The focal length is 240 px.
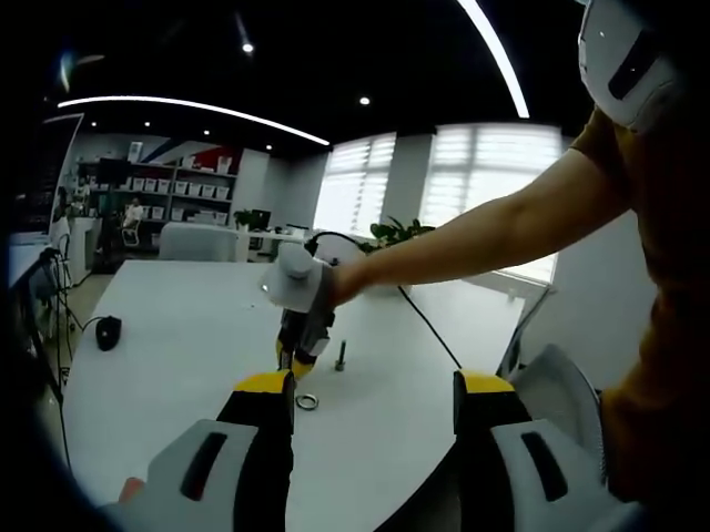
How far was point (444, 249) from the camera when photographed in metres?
0.265

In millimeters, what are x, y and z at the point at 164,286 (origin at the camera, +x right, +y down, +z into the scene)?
(-623, 44, 535)

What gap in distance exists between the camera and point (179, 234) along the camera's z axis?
910 mm

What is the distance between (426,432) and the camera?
275 mm

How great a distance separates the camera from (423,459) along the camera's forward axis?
0.733ft

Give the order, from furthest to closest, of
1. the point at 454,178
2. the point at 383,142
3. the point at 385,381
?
the point at 383,142 > the point at 454,178 > the point at 385,381

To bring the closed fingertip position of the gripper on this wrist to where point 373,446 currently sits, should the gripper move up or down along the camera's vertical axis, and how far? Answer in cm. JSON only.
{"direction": "down", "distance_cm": 16.4}

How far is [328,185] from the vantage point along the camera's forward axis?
4.424 m

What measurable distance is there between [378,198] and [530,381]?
348.9 cm

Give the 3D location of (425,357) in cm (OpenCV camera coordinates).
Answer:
(14.3, 20.3, 52.3)

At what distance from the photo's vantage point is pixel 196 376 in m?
0.271

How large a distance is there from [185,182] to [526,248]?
210.92 inches

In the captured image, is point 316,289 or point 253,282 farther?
point 253,282

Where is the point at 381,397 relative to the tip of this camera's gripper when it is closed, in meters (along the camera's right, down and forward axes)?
(0.023, 0.149, 0.235)

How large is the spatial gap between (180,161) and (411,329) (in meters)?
5.305

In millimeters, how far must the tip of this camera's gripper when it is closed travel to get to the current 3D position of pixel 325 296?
183

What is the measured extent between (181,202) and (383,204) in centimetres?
405.1

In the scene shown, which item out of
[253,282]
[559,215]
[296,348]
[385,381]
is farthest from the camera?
[253,282]

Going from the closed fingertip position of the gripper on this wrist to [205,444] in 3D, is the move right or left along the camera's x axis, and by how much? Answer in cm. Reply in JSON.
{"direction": "left", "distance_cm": 5.1}

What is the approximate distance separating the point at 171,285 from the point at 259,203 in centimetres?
521.5

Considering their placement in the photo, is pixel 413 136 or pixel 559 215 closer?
pixel 559 215

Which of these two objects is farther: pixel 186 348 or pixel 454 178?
pixel 454 178

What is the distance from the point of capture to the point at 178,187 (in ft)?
11.064

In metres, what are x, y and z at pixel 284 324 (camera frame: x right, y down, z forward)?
(-0.122, 0.079, 0.336)

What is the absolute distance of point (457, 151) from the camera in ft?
8.408

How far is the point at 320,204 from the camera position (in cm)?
456.0

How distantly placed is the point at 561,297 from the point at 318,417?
2.349m
